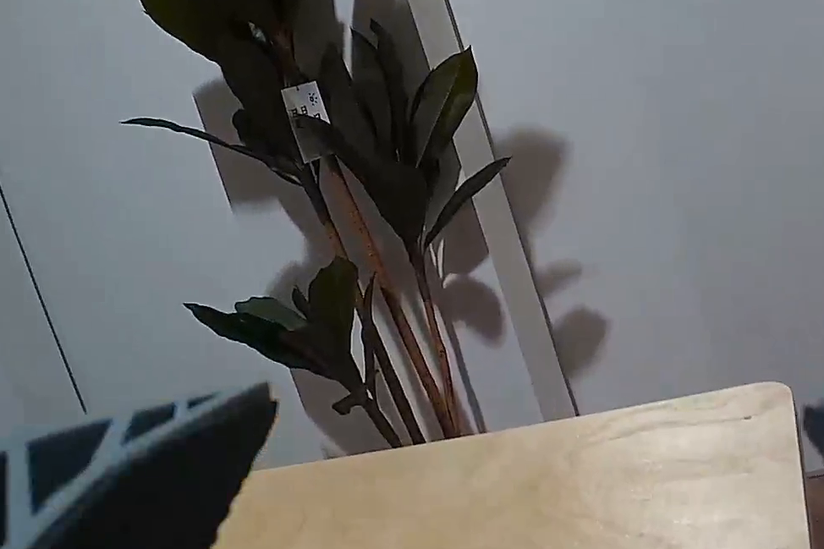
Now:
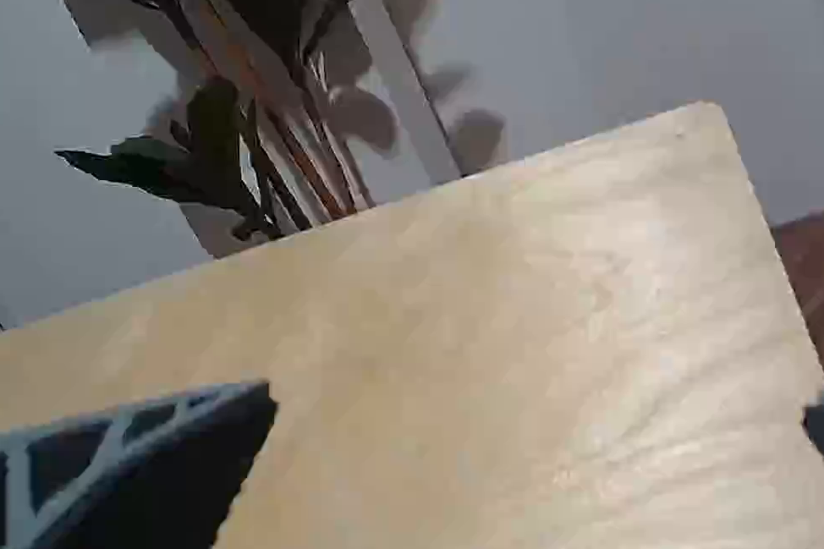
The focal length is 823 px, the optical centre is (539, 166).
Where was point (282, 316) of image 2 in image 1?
[355, 537]
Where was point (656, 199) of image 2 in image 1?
[711, 485]
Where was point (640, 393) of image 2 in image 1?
out of view
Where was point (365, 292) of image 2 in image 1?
[433, 531]
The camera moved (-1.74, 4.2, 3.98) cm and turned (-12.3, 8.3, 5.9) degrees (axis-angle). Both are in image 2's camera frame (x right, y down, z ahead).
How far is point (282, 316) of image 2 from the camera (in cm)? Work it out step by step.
Same point in image 1: (355, 537)
Lens distortion: too large to triangulate
Depth by eye ≈ 39.2 cm
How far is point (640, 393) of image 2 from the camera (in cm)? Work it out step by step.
Same point in image 1: out of view, so can't triangulate
Depth by eye ≈ 25.0 cm
